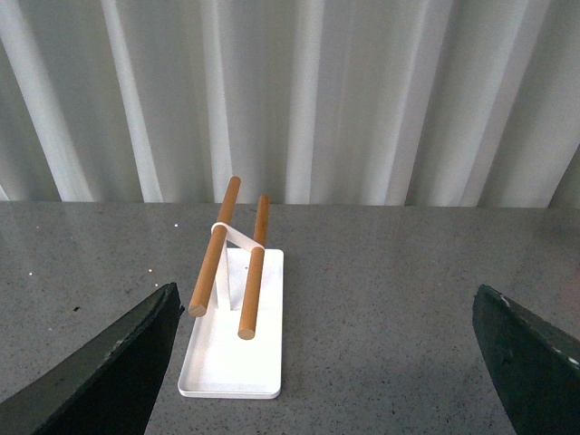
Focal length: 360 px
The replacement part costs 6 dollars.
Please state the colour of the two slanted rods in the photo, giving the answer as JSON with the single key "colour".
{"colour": "brown"}
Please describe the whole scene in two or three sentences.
An object with a flat white base and two slanted brown rods stands on a dark, speckled floor. Pale grey, curtain-like folds hang across the background. Two dark gripper fingers extend into view from the lower left and lower right.
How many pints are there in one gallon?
There are eight pints in one gallon.
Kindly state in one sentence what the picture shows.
The picture shows an object with two slanted brown rods joined to a white upright and a flat white base, standing on a dark grey floor.
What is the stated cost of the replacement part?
The replacement part costs 6 dollars.
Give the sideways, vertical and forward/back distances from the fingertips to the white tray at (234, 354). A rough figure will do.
The gripper-frame move from the fingertips to the white tray at (234, 354) is 7 cm to the left, 27 cm down and 21 cm forward.
